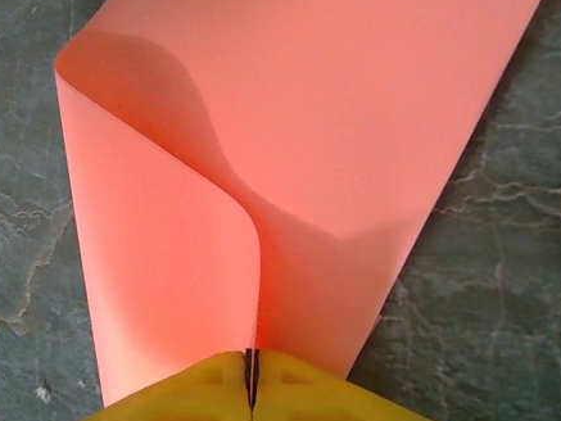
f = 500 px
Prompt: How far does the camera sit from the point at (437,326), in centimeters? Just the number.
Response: 8.2

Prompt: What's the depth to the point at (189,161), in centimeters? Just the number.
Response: 10.7

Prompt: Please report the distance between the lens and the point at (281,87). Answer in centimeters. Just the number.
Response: 9.5

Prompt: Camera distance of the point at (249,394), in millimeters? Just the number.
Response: 75

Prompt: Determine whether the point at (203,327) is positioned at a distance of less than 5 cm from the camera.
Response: no

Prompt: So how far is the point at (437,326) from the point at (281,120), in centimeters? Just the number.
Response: 4.5

